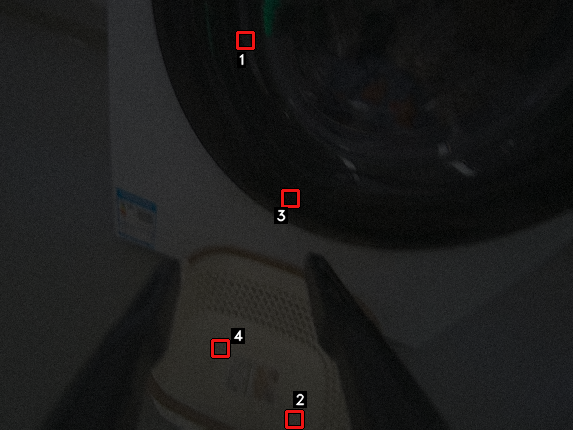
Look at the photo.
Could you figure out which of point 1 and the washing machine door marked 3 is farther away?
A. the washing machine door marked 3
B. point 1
A
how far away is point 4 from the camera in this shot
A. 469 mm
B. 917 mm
A
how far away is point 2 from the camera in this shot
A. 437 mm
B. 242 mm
A
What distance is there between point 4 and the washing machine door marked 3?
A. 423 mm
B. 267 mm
B
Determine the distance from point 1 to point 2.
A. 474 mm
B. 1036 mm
A
